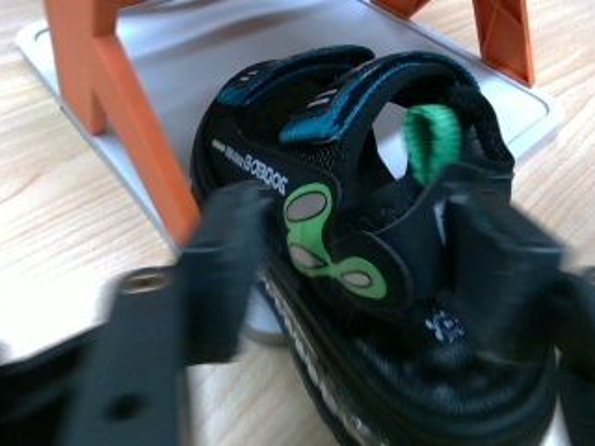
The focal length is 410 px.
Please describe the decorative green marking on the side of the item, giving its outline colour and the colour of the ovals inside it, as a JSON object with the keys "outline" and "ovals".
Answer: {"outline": "green", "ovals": "grey"}
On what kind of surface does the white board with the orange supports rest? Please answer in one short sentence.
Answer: The white board rests on a light wood-grain surface.
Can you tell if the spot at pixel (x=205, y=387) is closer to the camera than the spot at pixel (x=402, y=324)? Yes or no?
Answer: No
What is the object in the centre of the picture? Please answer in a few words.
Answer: A child's shoe with straps
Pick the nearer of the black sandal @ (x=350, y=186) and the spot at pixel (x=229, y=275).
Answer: spot at pixel (x=229, y=275)
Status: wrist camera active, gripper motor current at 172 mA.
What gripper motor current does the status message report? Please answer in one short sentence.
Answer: The reported gripper motor current is 172 mA.
